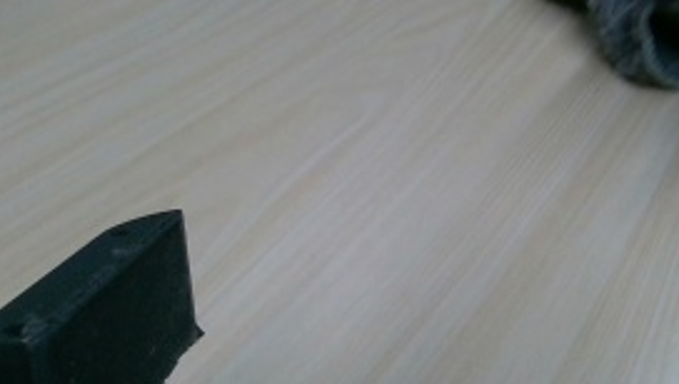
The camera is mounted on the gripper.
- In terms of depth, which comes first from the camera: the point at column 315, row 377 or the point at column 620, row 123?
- the point at column 315, row 377
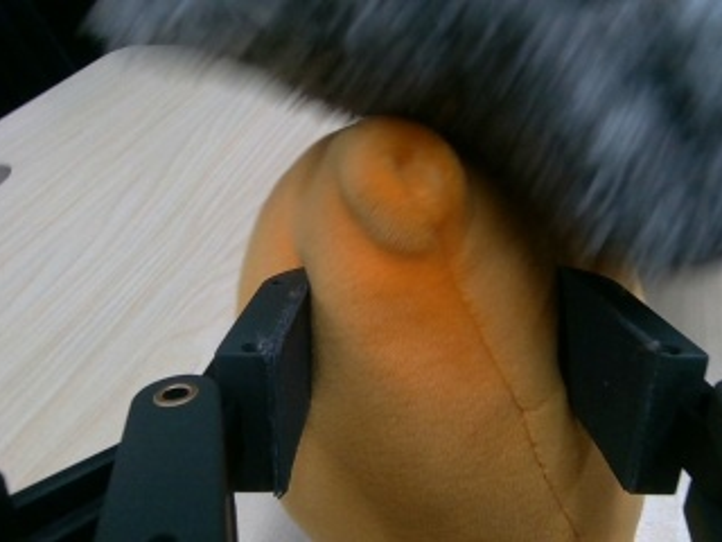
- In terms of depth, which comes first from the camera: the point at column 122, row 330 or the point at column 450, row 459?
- the point at column 450, row 459
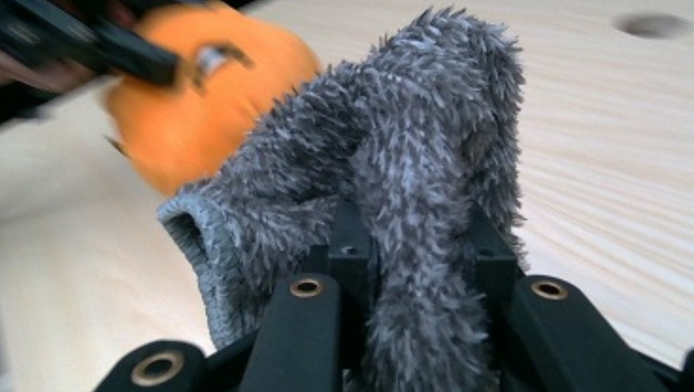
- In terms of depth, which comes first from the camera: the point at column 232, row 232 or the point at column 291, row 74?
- the point at column 232, row 232
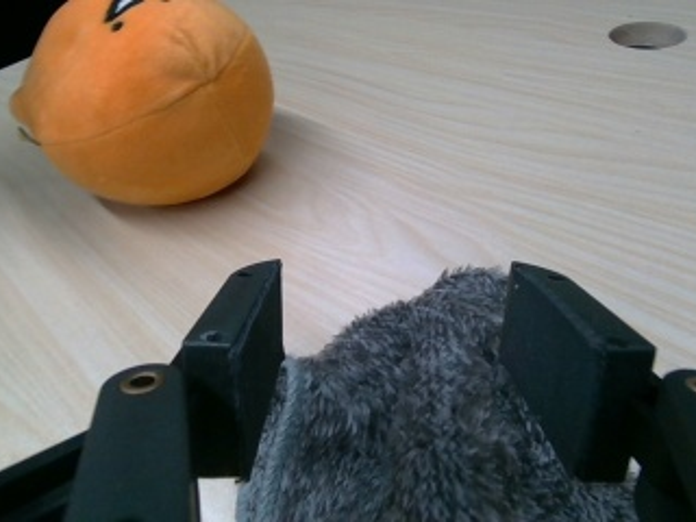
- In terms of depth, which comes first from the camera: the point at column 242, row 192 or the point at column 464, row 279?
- the point at column 464, row 279
